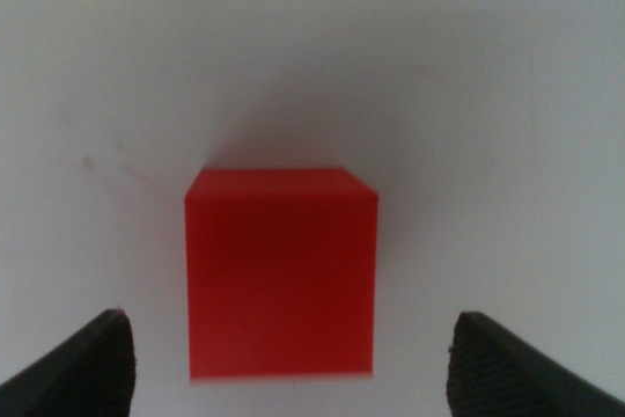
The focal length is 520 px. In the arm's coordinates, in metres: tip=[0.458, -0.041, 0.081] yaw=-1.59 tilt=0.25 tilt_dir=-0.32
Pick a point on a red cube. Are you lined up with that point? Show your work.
Red cube: at (281, 225)
Where the gripper would land: (282, 329)
Gap right in the picture ≈ 0.000 m
Gap up in the picture ≈ 0.027 m
Picture right, in the arm's axes = (cos(yaw), sin(yaw)) = (cos(-1.59), sin(-1.59)) = (-0.019, -1.000)
Picture up, in the arm's axes = (-sin(yaw), cos(yaw)) = (1.000, -0.019)
Move = gap right · picture right + gap up · picture up = 0.000 · (-0.019, -1.000) + 0.027 · (1.000, -0.019) = (0.027, -0.001) m
New position = tip + move = (0.458, -0.041) + (0.027, -0.001) = (0.485, -0.042) m
Distance to move = √(0.027² + (-0.001)²) = 0.027 m
Lined up (within 0.02 m)? 0.027 ≥ 0.02, so no
